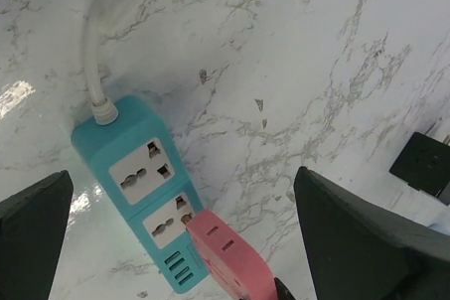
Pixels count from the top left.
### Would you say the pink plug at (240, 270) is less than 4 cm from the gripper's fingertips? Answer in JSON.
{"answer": false}

